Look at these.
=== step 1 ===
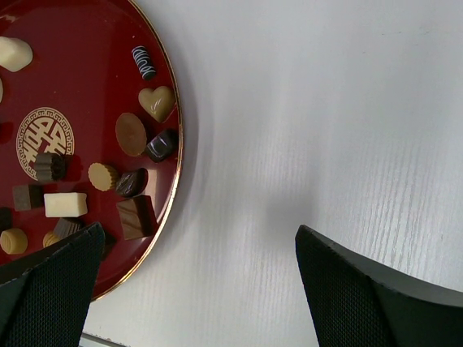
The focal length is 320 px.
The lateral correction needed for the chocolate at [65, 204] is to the left.
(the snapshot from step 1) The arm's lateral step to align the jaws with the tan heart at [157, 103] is 3.4 centimetres to the left.
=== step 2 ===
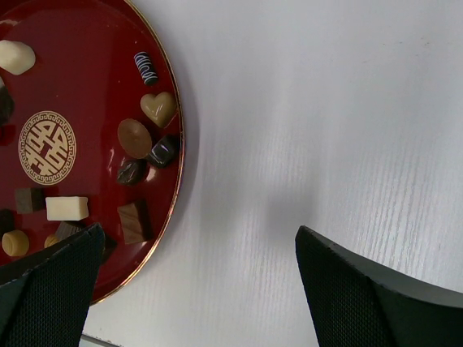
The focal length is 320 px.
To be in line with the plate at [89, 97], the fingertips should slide 10.0 centimetres to the left.
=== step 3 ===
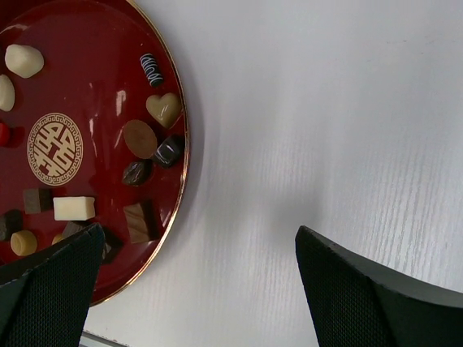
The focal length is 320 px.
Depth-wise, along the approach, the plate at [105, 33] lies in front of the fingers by 20.7 centimetres.
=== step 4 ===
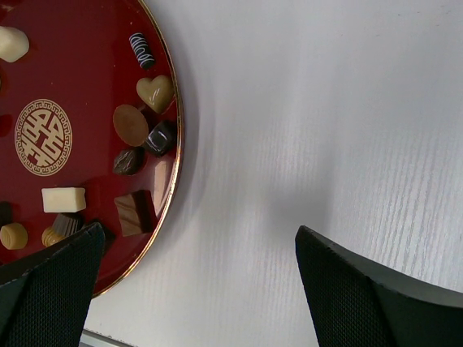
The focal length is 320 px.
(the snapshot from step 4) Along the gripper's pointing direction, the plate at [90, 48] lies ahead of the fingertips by 18.0 centimetres.
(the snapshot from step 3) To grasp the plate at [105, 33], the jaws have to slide left.
